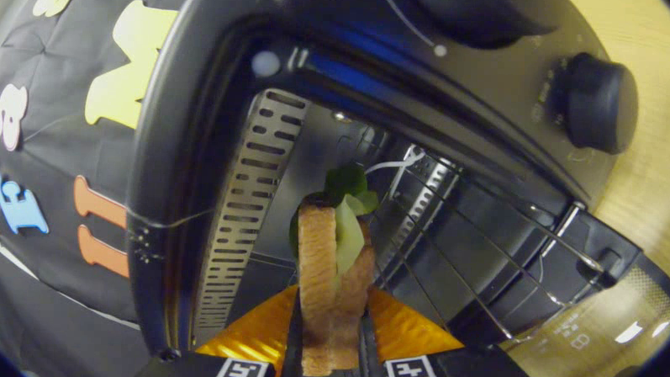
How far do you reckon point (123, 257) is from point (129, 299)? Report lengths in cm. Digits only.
17.0
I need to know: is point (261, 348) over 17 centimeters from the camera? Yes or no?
no
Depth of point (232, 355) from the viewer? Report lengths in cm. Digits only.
7.2
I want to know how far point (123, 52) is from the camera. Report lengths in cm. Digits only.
36.7
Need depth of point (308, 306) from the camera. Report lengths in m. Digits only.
0.108
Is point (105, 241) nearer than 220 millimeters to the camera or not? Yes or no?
no
